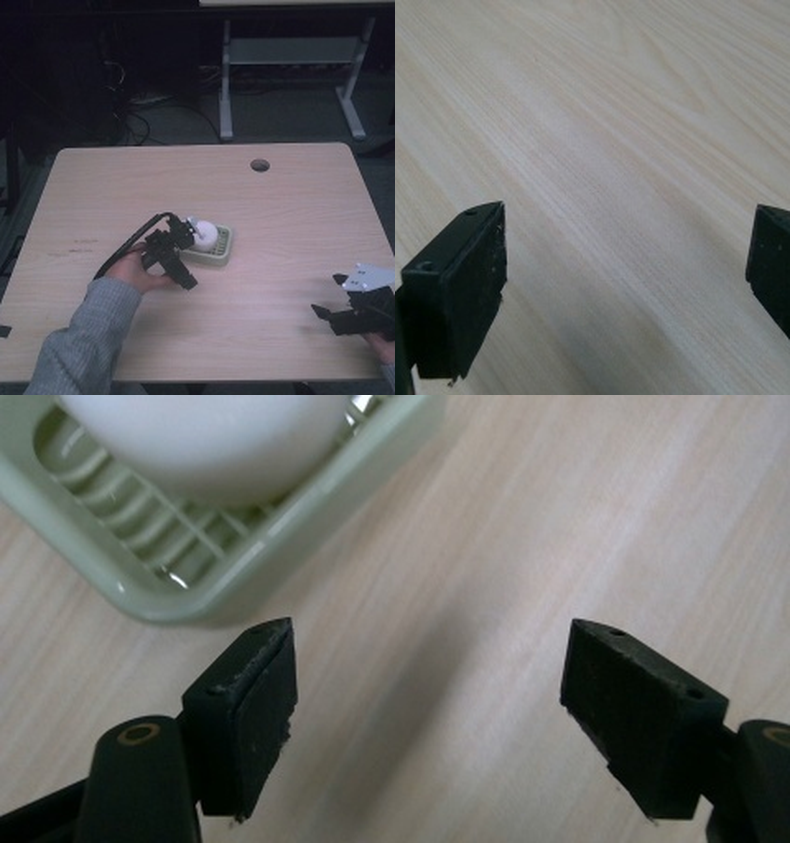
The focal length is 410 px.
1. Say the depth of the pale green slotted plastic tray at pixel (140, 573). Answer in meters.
~0.111 m
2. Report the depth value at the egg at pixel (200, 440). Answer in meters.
~0.085 m
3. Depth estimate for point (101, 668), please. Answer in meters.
~0.134 m
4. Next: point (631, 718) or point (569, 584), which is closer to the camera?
Point (631, 718)
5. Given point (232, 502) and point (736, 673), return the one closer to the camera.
Point (232, 502)
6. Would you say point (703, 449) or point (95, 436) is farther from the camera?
Point (703, 449)
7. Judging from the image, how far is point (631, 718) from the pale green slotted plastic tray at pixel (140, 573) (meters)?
~0.124 m
